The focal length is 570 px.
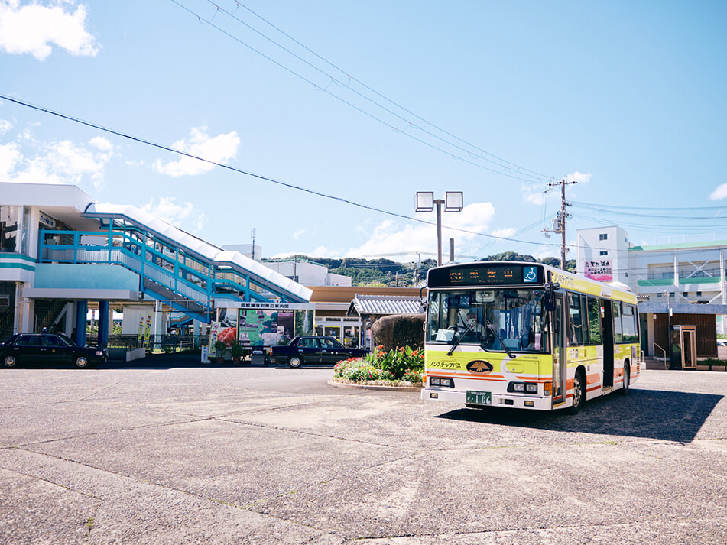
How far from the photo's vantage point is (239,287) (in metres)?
35.2

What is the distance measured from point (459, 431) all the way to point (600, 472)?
9.65ft

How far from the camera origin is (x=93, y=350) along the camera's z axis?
937 inches

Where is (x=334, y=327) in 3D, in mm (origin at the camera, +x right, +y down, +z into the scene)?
(-1969, 3740, 38176)

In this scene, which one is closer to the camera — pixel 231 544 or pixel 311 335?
pixel 231 544

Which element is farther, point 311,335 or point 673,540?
point 311,335

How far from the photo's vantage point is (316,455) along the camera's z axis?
7.56 m

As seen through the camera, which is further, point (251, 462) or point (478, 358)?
point (478, 358)

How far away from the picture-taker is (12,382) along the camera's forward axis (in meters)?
16.9

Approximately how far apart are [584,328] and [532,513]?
7.69 meters

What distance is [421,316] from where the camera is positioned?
57.0ft

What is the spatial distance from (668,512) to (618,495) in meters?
0.58

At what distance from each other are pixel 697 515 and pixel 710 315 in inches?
1172

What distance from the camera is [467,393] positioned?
10674 millimetres

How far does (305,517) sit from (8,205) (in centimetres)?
3158

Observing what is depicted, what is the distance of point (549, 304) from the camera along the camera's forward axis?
412 inches

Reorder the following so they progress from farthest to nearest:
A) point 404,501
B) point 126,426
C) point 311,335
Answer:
1. point 311,335
2. point 126,426
3. point 404,501

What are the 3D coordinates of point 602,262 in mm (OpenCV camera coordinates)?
(33176, -1340, 79084)

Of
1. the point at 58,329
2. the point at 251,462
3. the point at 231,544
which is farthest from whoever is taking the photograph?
the point at 58,329

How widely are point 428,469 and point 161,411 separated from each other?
6590 millimetres

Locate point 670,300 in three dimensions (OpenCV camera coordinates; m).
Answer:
(40.64, 3.68, 75.53)

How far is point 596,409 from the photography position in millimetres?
12913

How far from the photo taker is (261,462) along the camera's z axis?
7.14 metres
